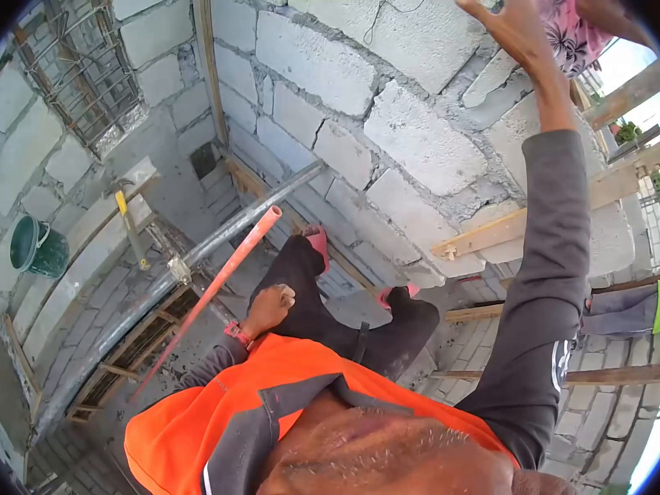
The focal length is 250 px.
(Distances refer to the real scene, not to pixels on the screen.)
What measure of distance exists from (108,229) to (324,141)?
749mm

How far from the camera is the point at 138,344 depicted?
1748 mm

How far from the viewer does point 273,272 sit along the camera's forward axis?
2.478ft

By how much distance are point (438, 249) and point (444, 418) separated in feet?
1.848

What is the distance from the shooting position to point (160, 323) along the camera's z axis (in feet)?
6.168

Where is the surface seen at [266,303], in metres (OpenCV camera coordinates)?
(-0.136, 0.120, 0.522)

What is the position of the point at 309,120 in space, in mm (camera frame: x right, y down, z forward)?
(-60, -379, 687)

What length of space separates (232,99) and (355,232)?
2.540 ft

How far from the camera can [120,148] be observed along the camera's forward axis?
0.683 m

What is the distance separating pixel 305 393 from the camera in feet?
0.681

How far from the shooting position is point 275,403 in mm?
173

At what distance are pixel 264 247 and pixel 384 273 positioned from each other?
5.179ft

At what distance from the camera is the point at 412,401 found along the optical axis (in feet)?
0.793

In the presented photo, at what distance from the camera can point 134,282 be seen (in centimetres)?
154.1

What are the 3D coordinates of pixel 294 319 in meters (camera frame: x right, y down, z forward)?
(-0.096, 0.195, 0.666)

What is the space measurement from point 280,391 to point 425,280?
2.739 ft

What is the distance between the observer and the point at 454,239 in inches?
24.65
